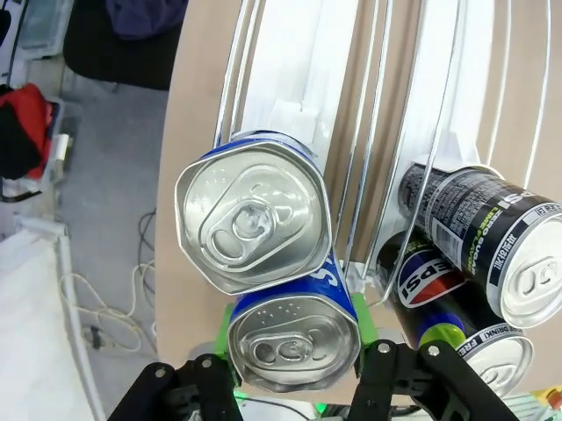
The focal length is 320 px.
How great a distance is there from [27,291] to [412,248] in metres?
1.539

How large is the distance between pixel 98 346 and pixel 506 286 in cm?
183.9

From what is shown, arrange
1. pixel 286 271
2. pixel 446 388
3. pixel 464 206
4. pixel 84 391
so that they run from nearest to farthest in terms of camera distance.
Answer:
pixel 446 388, pixel 286 271, pixel 464 206, pixel 84 391

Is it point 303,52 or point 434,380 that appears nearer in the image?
point 434,380

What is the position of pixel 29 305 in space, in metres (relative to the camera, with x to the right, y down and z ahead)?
(-1.173, 0.358, 1.073)

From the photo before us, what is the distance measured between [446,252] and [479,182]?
0.131 feet

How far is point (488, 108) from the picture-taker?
0.214m

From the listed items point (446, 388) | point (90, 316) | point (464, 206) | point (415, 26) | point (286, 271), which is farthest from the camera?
point (90, 316)

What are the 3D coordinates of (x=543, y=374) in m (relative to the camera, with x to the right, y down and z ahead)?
(0.378, 0.218, 0.322)

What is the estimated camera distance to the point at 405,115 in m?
0.214

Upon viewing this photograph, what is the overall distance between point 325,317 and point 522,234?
8.3cm

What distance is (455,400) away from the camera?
0.076 metres

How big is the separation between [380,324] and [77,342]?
5.845 feet

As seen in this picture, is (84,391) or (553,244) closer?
(553,244)

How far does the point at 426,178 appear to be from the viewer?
175 mm

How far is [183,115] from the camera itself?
0.220 metres

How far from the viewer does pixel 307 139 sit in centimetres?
22.0

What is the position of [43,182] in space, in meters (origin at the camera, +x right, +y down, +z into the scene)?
(-0.991, -0.179, 1.015)

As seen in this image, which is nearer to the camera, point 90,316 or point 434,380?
point 434,380

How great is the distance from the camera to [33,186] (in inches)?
41.29

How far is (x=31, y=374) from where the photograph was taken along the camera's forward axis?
3.426ft

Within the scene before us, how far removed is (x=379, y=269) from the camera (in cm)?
23.7

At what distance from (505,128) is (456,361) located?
0.741ft
